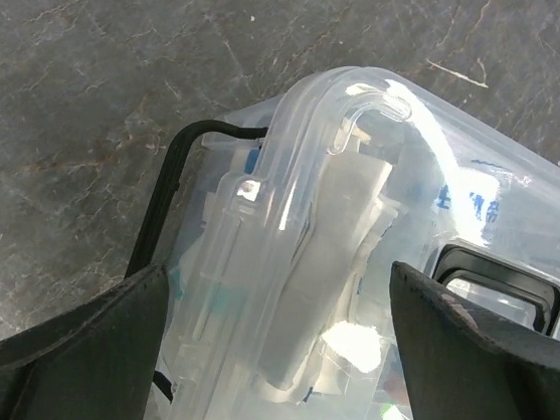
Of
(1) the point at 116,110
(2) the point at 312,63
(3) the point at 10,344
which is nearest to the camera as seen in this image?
(3) the point at 10,344

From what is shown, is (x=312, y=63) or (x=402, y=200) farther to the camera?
(x=312, y=63)

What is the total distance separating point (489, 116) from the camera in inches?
13.99

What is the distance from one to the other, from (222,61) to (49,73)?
91 millimetres

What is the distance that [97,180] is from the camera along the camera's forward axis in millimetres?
230

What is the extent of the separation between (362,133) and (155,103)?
0.450 feet

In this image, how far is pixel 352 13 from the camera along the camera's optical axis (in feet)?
0.941

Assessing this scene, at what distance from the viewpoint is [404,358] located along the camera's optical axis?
0.124 m

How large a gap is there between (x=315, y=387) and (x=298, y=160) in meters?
0.080

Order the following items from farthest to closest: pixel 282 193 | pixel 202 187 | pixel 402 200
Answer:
pixel 202 187 → pixel 402 200 → pixel 282 193

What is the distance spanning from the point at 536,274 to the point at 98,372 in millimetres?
173

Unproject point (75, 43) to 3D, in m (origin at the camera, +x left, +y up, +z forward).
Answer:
(0.103, 0.084, 0.219)

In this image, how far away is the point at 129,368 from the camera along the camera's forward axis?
107 millimetres

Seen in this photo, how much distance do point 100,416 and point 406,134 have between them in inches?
4.94

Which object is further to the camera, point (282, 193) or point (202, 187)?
point (202, 187)

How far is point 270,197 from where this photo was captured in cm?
13.5

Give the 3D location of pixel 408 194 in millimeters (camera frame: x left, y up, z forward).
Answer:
(-47, 6, 158)

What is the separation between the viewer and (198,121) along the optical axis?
25.0cm

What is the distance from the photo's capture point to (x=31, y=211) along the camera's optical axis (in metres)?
0.219

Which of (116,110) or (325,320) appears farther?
(116,110)

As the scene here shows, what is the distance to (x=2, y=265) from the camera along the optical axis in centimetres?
21.6

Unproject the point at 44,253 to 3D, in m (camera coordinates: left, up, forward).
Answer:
(0.121, -0.023, 0.223)
